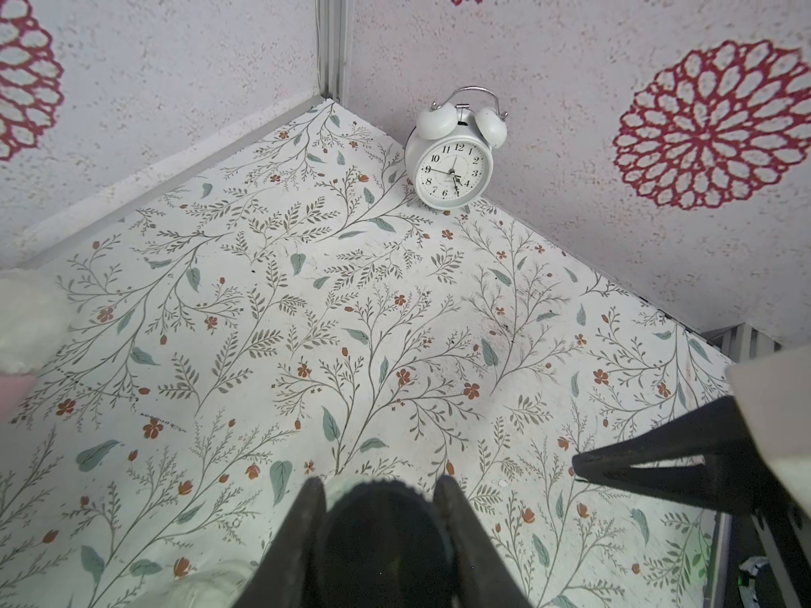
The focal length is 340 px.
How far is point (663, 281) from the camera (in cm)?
49.0
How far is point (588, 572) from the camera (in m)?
0.294
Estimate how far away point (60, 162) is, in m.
0.371
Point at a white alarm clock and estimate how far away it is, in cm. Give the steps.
Pixel: (454, 138)
Opposite edges: (413, 130), (492, 160)
Size in the image = √((492 − 413)² + (160 − 130)²) = 85 px
Actual size ≈ 10.5 cm
Distance = focal length × actual size / size in the image = 340 × 10.5 / 85 = 42.0 cm
